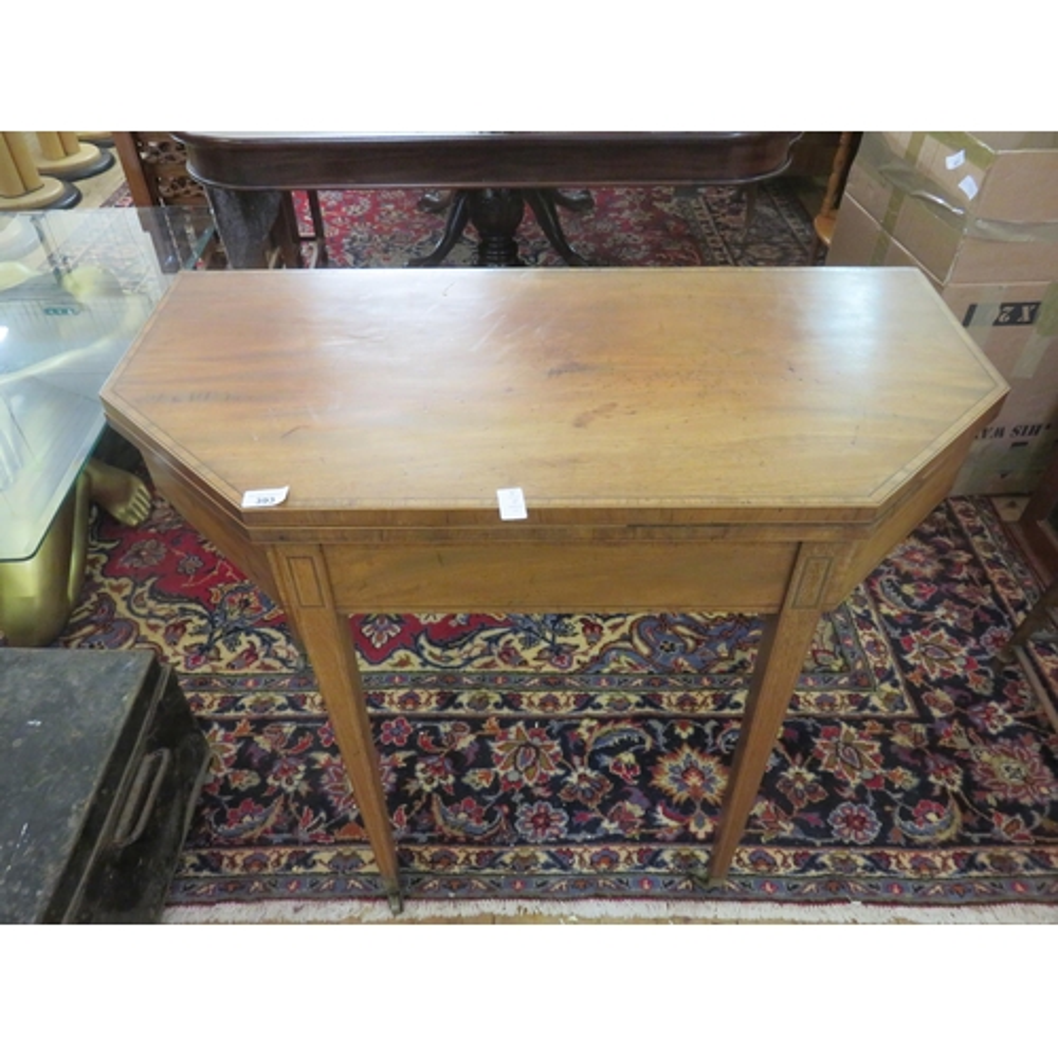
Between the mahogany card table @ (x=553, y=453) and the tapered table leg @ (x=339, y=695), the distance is 0.4 m.
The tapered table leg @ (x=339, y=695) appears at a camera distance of 1.3 m.
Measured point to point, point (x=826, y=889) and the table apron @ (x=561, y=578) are 0.8 m apart.
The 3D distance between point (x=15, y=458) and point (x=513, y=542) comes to 1.1 m.
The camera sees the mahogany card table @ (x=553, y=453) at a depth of 1.1 m.
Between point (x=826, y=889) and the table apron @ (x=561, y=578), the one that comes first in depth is the table apron @ (x=561, y=578).
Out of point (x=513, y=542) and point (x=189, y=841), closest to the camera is point (x=513, y=542).
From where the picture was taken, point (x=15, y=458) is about 1.9 m away.
